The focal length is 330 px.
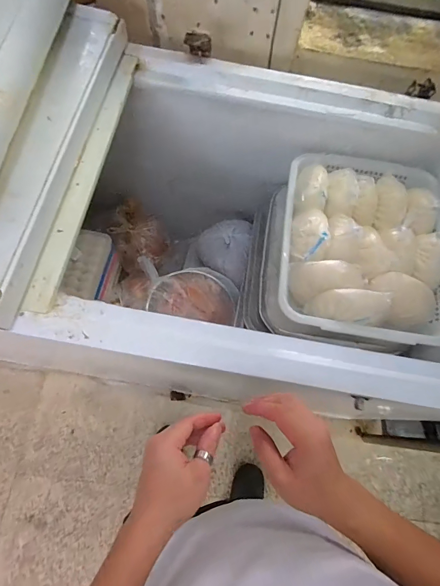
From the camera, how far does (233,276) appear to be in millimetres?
999

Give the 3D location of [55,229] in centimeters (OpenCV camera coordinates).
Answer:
(-27.4, -10.6, 54.7)

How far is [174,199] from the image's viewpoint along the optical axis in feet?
3.847

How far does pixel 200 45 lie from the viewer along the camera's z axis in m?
0.679

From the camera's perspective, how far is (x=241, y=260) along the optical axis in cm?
99.1

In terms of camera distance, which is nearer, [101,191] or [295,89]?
[295,89]

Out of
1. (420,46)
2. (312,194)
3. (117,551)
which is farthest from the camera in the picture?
(420,46)

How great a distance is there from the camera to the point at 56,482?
4.245 ft

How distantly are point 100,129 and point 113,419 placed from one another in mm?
1149

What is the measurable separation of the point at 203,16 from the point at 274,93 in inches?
10.20

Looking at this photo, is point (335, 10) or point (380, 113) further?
point (335, 10)

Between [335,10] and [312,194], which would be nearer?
[312,194]

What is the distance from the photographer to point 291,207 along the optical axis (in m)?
0.730

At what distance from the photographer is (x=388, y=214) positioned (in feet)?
2.448

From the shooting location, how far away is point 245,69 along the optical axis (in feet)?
2.386

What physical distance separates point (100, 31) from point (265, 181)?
0.625 meters

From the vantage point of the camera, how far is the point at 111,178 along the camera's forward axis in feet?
3.484

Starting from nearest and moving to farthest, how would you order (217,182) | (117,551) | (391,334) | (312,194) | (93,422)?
(117,551)
(391,334)
(312,194)
(217,182)
(93,422)

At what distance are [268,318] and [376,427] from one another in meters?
0.964

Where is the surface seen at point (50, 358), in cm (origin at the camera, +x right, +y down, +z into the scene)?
(-72.1, 27.8, 140.7)

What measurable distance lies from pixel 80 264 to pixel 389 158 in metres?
0.871

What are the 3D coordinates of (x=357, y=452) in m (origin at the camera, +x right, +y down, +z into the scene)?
(0.607, 0.703, 1.454)

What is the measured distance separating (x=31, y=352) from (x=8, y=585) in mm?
821
